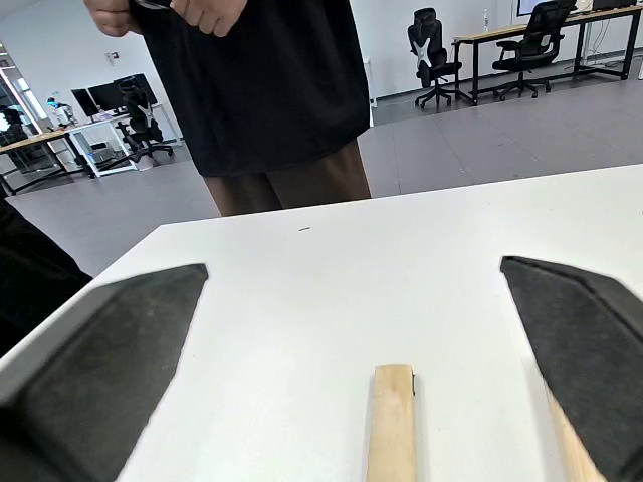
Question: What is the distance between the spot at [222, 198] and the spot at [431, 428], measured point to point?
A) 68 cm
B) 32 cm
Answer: A)

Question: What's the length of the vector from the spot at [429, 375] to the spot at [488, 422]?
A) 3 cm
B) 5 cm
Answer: B)

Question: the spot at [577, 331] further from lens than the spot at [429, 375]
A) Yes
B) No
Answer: B)

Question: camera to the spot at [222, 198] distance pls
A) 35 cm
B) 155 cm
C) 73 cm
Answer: C)

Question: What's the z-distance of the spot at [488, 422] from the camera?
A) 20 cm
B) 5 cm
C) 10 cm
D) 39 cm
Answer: A)

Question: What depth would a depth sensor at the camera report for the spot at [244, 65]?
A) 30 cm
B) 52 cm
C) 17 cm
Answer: B)

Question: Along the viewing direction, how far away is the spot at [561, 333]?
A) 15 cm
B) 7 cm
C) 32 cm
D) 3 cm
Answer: B)

